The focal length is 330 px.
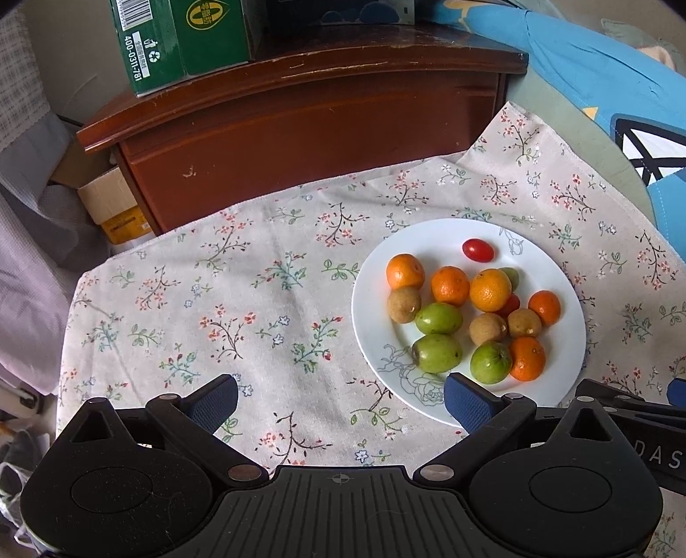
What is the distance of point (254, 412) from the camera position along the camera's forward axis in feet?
0.723

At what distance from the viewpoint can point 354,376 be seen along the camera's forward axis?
23.6 cm

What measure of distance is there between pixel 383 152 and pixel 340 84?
104 mm

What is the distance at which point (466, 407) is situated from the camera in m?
0.112

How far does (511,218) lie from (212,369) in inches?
13.04

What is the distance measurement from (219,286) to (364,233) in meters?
0.151

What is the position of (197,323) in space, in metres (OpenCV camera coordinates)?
(-0.131, 0.039, 0.274)

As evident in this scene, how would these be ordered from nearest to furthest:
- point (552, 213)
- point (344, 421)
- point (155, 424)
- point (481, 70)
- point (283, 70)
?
point (155, 424) → point (344, 421) → point (283, 70) → point (481, 70) → point (552, 213)

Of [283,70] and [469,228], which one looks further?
[469,228]

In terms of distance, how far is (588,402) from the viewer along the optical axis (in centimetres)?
7.6

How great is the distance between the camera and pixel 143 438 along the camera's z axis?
77mm

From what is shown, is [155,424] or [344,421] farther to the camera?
[344,421]

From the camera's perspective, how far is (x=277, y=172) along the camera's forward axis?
34.5 centimetres

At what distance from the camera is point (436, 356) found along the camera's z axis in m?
0.211

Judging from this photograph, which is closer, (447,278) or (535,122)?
(447,278)

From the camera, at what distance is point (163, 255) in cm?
32.8

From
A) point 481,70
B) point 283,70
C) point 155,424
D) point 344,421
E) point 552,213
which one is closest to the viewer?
point 155,424

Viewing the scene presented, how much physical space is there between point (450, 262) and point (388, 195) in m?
0.118

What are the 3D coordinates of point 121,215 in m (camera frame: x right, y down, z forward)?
(-0.356, -0.107, 0.437)

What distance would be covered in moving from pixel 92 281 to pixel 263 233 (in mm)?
223

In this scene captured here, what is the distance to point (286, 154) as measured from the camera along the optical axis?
0.331 m

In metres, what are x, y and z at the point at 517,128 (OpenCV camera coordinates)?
(0.196, -0.173, 0.305)

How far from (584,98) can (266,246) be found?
1.206ft
